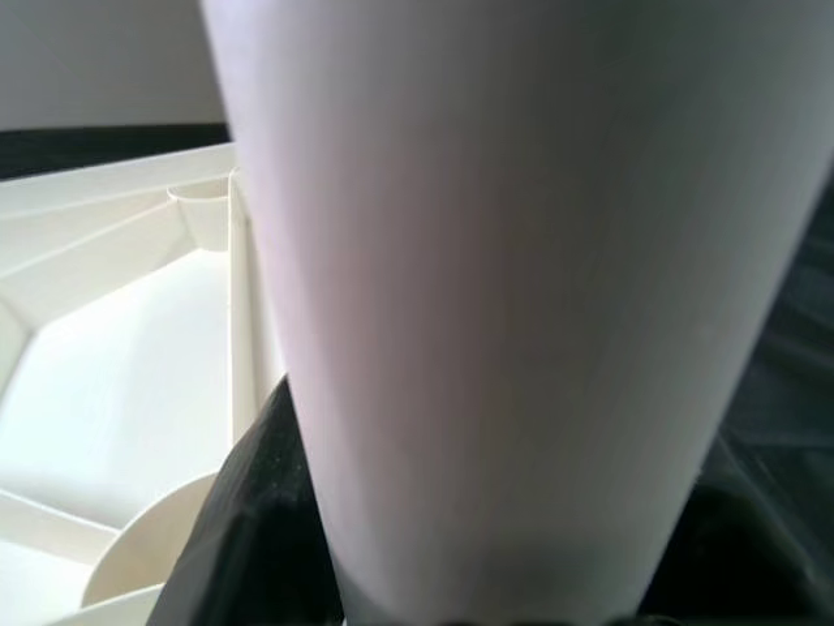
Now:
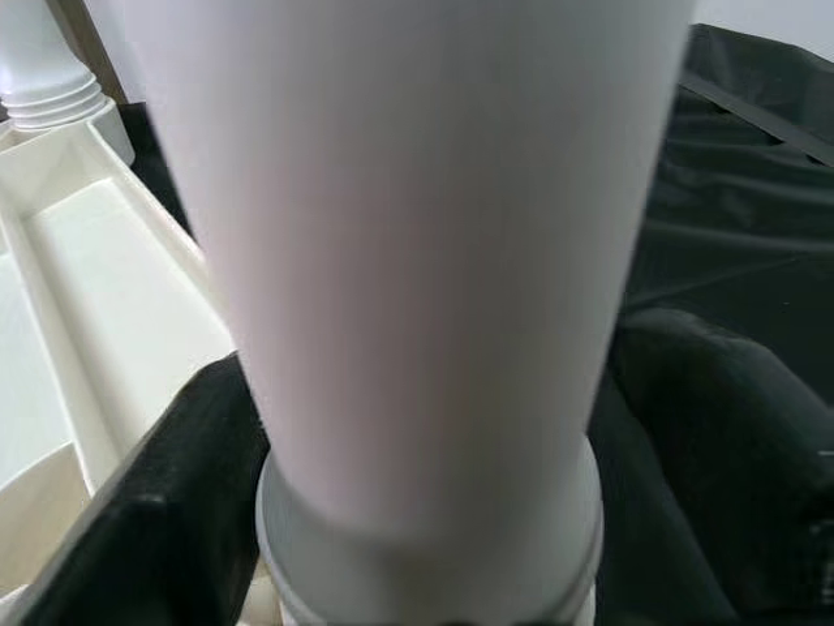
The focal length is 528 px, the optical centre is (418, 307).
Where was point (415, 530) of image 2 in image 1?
out of view
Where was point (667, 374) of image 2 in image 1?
on the gripper
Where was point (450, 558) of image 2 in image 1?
out of view
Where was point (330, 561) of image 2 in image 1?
out of view
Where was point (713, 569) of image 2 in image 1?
on the gripper
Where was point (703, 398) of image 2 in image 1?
on the gripper
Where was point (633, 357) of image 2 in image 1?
on the gripper
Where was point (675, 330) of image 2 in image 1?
on the gripper
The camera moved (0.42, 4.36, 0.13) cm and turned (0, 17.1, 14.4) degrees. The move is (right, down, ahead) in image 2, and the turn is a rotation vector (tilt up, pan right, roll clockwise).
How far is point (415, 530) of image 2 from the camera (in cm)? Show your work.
Same point in image 1: out of view, so can't triangulate
Depth ≈ 5.6 cm
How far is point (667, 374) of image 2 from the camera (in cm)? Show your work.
Same point in image 1: it moves with the camera, so can't triangulate
Depth ≈ 7.5 cm
